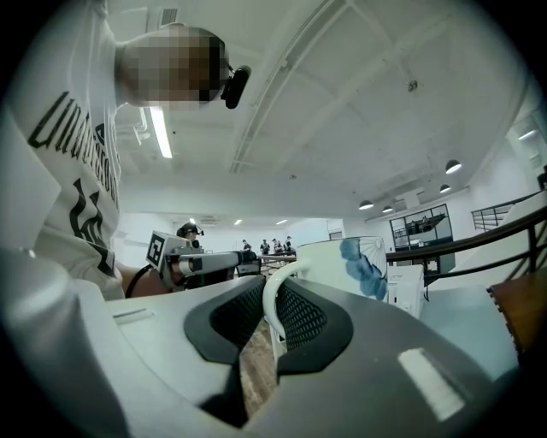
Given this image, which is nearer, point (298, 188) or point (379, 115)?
point (379, 115)

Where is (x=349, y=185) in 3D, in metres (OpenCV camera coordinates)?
(3.301, -1.331, 5.199)

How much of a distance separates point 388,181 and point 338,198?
2.820 metres

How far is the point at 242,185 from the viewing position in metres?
3.785

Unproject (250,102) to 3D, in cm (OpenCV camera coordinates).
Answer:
(-39.4, -186.2, 171.0)

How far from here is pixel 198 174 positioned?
327.0 cm

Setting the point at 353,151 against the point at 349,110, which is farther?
the point at 353,151

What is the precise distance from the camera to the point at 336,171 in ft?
14.199

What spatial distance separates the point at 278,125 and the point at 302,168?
1865mm

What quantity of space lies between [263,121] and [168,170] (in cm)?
292.1

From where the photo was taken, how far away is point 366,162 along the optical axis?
383.7 centimetres

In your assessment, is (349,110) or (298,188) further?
(298,188)

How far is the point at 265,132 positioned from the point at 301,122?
32.46 inches

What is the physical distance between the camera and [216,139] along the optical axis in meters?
2.515

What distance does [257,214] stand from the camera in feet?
12.951

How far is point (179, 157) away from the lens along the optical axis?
2773 millimetres

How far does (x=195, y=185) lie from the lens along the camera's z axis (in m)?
3.234
